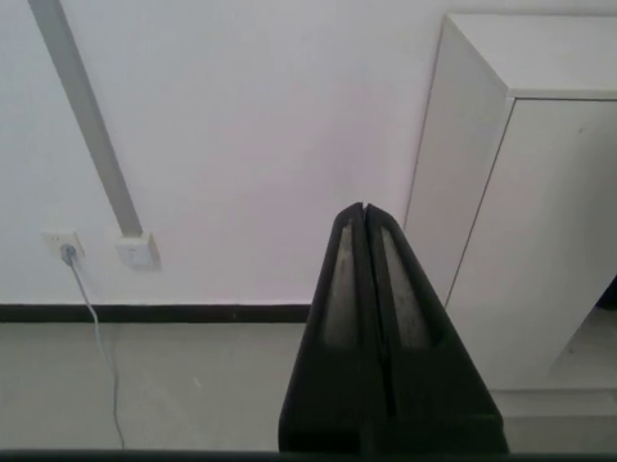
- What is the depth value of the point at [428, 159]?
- ~30.5 in
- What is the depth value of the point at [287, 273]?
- ~43.2 in
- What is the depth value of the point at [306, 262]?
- ~42.0 in
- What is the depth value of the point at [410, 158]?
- ~34.1 in
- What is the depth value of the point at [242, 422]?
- ~40.6 in
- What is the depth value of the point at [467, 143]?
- ~23.0 in
